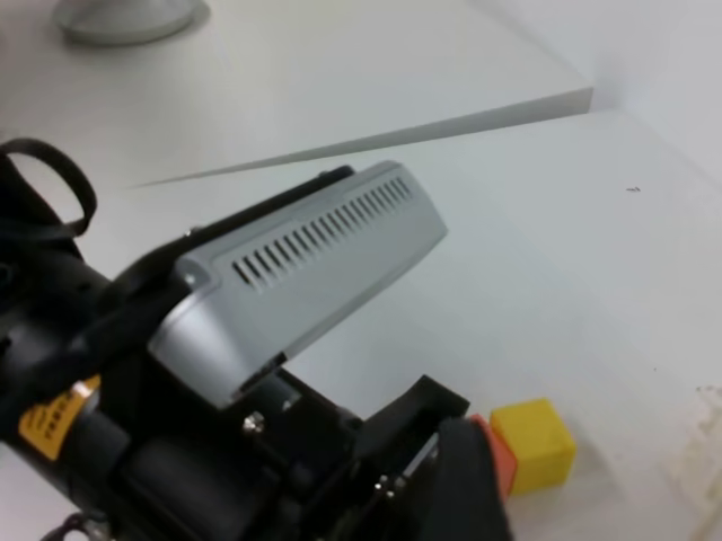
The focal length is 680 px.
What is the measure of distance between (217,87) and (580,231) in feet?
1.29

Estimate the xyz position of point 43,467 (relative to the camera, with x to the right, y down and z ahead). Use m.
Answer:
(-0.089, 0.052, 0.202)

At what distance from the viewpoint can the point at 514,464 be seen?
1.191 feet

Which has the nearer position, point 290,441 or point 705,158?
point 290,441

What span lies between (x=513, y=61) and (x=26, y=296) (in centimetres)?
67.7

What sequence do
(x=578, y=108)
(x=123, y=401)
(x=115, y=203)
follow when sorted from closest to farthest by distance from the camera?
(x=123, y=401), (x=115, y=203), (x=578, y=108)

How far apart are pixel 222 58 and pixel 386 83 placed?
0.18 metres

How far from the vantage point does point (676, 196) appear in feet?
1.94

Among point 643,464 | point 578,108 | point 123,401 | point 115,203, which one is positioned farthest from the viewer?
point 578,108

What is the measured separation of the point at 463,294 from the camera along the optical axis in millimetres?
499

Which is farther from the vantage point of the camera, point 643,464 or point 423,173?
point 423,173

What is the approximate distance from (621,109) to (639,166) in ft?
0.37

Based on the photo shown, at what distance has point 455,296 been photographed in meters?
0.50

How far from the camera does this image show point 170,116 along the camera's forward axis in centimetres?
66.9

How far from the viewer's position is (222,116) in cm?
67.1

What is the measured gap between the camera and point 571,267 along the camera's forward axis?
523 mm

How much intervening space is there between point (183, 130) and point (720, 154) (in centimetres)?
48.9

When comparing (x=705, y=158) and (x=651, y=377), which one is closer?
(x=651, y=377)

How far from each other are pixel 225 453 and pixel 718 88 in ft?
1.92

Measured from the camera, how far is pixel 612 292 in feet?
1.65

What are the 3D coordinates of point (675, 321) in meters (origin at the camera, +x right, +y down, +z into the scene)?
(0.227, 0.022, 0.482)

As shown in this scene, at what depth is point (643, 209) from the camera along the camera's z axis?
579 millimetres

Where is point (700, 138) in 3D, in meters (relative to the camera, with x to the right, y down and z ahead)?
(0.322, -0.140, 0.634)
